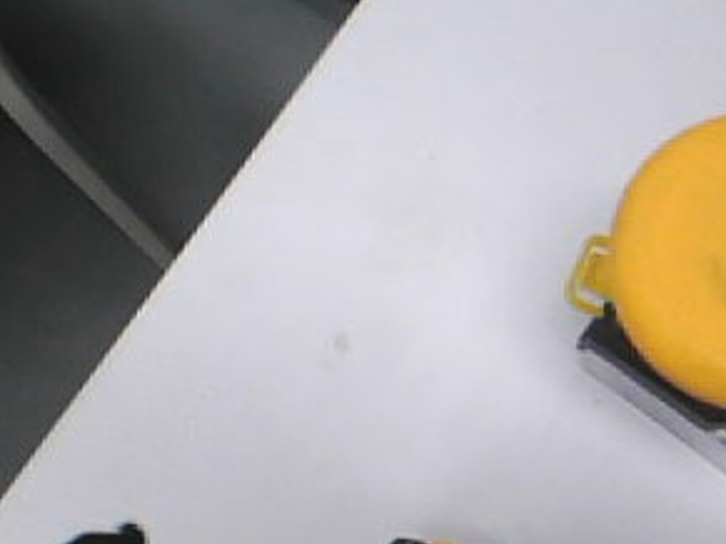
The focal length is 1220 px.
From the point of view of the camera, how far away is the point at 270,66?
1.076m

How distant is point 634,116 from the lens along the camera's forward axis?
0.230 meters

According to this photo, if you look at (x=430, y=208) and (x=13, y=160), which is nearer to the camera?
(x=430, y=208)

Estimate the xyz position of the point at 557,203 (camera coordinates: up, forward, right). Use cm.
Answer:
(1.3, 22.8, 3.6)

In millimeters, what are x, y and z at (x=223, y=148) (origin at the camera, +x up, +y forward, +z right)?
(104, 1065, -116)

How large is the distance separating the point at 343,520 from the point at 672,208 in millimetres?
98

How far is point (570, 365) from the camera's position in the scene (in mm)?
220

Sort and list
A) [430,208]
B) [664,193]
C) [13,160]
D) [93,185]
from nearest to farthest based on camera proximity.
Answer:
[664,193] → [430,208] → [93,185] → [13,160]

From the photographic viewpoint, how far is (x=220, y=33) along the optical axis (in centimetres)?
109.1

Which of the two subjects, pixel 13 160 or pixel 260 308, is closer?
pixel 260 308

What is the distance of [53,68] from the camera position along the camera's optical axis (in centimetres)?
110.6

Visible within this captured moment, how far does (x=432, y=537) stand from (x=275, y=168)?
0.076 metres

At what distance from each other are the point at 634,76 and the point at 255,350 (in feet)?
0.290

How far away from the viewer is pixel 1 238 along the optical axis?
1.077m

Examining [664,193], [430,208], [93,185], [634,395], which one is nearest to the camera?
[664,193]

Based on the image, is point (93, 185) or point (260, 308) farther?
point (93, 185)

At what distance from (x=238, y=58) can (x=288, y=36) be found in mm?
47

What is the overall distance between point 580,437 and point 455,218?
4.7 centimetres

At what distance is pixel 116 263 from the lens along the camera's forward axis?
1057 mm

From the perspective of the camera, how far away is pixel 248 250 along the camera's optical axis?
0.235 meters

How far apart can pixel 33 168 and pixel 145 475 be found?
903 millimetres

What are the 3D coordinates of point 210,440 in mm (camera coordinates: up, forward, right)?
(-31, 226, -27)

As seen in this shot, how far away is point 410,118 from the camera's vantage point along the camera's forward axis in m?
0.237
